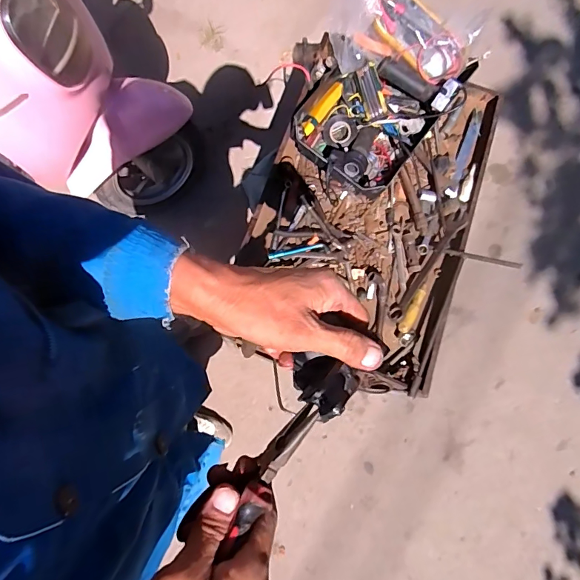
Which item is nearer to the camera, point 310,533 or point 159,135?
point 159,135

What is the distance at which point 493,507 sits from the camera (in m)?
1.335

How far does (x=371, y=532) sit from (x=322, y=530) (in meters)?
0.152

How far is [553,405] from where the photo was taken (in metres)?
1.395

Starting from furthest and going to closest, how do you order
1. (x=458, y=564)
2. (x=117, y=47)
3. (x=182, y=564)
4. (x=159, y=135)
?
(x=117, y=47) → (x=458, y=564) → (x=159, y=135) → (x=182, y=564)

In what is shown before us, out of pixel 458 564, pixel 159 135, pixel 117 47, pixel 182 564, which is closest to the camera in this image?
pixel 182 564

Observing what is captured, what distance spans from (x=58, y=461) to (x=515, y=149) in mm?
1720

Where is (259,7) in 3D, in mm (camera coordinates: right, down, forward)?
(-118, -1096, 1586)

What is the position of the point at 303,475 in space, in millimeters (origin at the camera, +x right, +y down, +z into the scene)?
(41, 581, 1324)

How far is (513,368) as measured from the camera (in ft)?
4.651

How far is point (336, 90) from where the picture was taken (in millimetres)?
769

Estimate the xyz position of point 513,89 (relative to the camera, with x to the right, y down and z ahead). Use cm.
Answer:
(84.6, -76.1, 157.6)

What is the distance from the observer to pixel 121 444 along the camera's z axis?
347 millimetres

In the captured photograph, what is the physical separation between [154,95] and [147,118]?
7.1cm

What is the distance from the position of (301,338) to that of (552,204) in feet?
5.220

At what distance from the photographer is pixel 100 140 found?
1009 millimetres

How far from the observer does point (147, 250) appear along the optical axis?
29.8 centimetres

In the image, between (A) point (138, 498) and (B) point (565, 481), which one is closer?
(A) point (138, 498)

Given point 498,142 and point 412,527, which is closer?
point 412,527

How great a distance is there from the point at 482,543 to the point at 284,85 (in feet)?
5.472

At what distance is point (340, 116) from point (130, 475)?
2.234 feet

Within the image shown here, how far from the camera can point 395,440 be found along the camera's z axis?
136.7cm

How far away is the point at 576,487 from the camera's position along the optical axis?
4.414 ft
